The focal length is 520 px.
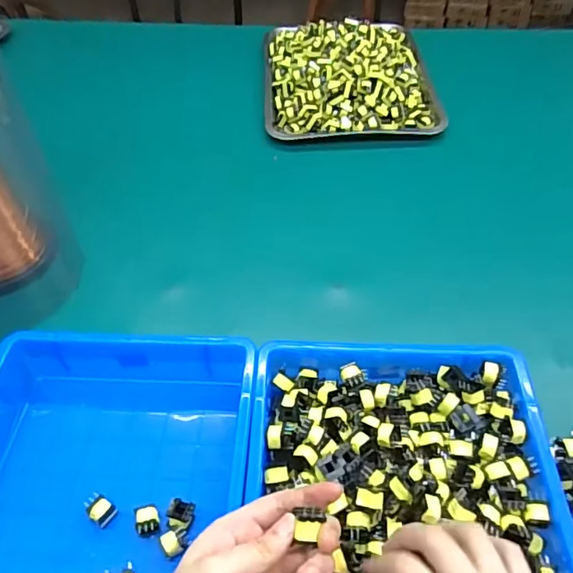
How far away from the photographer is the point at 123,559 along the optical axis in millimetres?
419

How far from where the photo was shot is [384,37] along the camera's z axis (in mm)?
897

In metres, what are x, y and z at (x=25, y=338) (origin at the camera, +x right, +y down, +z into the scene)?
(-0.250, 0.050, 0.500)

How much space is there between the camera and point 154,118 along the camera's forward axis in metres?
0.773

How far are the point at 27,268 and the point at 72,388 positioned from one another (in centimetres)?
20.9

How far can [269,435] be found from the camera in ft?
1.453

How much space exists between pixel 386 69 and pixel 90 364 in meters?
0.631

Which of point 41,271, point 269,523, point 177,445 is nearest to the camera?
point 269,523

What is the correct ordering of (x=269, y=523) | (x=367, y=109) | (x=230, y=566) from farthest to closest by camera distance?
(x=367, y=109) → (x=269, y=523) → (x=230, y=566)

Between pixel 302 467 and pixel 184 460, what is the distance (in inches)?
4.79

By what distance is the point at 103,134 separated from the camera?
72.2 cm

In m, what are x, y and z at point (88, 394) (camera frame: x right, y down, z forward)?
(-0.196, 0.107, 0.517)

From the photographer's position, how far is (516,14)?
7.831 ft

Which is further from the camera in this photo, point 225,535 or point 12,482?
point 12,482

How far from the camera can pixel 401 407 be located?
48.0 centimetres

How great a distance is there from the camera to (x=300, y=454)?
1.405 ft

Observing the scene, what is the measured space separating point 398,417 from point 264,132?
507mm

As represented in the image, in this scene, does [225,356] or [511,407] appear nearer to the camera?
[511,407]

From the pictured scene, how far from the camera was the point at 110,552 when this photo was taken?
42.4 cm

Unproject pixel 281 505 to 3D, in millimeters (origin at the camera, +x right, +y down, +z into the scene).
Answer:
(-3, 137, 329)

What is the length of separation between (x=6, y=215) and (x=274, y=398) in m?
0.381

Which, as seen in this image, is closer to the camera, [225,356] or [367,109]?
[225,356]

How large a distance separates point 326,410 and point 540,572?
7.76 inches
